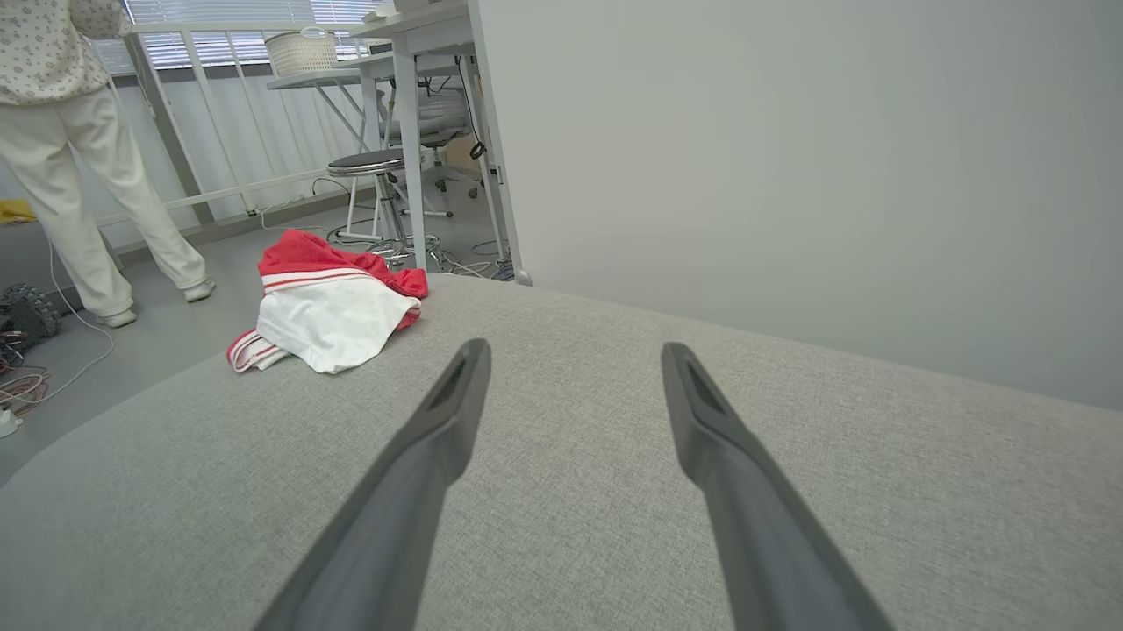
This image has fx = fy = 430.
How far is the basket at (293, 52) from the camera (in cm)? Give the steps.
Actual size ≈ 28.0 cm
Edges: (268, 57), (335, 45)
Size in pixels = √((335 - 268)² + (57 - 45)²) = 68 px
Distance = focal length × actual size / size in pixels = 430 × 28.0 / 68 = 177.1 cm
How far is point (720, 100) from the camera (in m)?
0.515
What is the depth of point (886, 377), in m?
0.321
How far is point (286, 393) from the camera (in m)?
0.374
